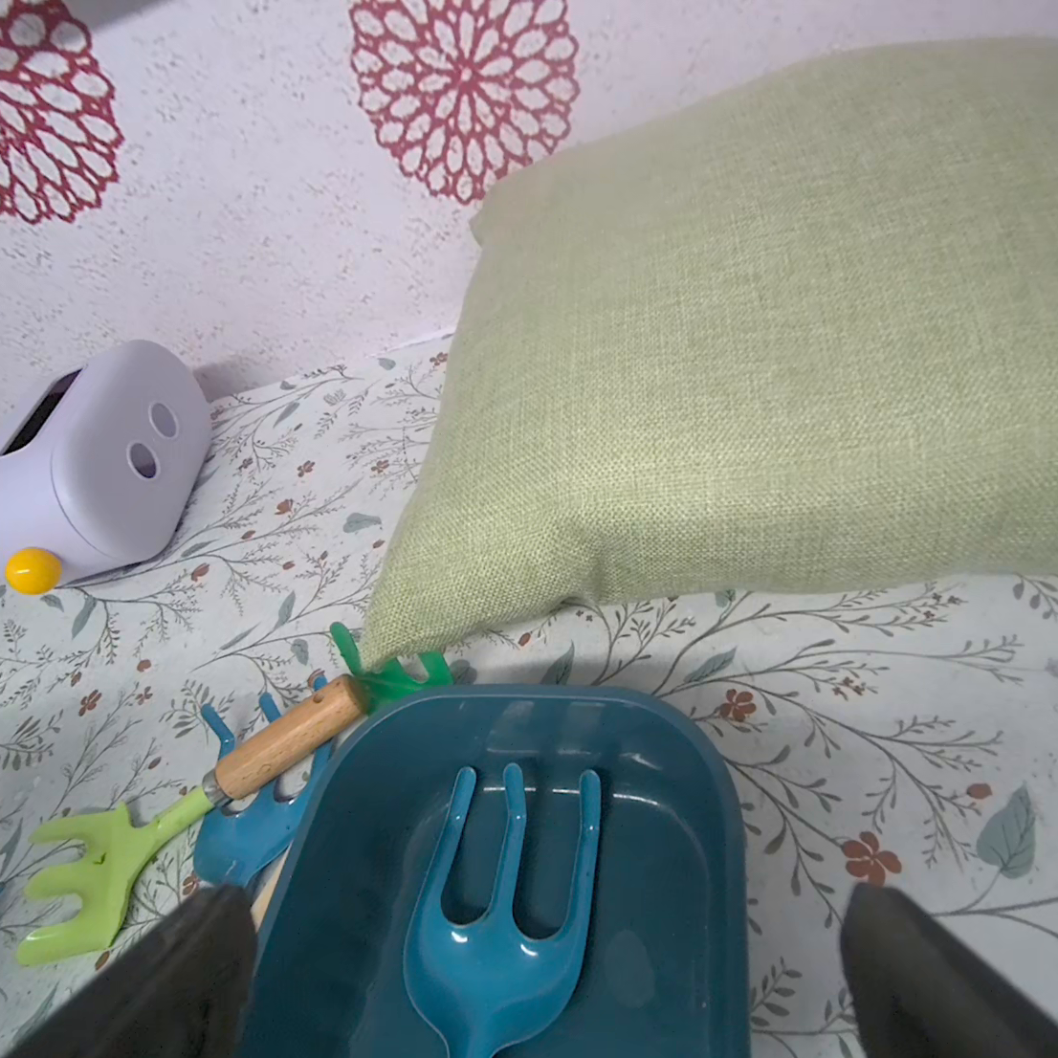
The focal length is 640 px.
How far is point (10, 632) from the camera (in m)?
0.51
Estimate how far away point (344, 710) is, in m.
0.33
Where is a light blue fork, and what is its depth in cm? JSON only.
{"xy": [493, 978], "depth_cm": 23.8}
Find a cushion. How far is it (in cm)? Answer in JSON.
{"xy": [882, 324], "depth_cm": 24.4}
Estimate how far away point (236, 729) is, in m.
0.38
